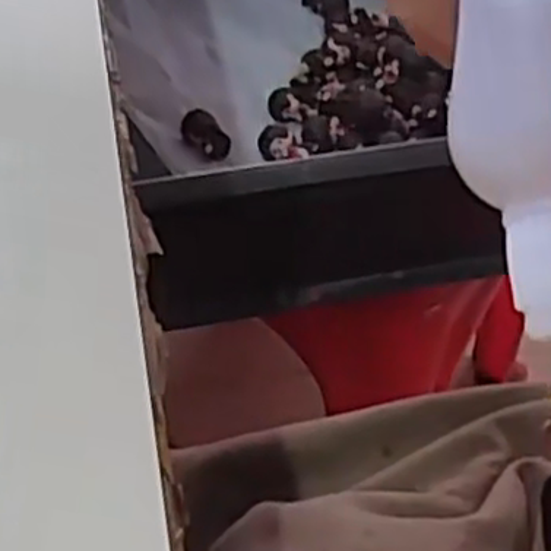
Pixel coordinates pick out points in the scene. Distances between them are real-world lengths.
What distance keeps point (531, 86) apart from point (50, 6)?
22.1 cm

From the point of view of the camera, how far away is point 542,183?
0.401 ft

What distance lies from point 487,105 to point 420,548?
0.636 feet

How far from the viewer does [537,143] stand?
0.394 ft

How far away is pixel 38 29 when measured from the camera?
29.7 cm

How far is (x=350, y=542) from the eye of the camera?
297 millimetres

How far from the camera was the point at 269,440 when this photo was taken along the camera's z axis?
0.400 metres

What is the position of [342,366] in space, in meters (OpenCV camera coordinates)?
(0.047, 0.063, 0.696)

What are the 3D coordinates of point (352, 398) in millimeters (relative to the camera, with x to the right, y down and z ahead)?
(53, 85, 693)

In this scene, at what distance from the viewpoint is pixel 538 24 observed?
0.115 meters

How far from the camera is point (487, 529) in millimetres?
298

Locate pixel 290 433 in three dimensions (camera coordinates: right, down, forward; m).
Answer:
(0.006, 0.064, 0.402)

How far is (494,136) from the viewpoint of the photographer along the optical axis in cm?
12.1

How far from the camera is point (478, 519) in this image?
11.80 inches
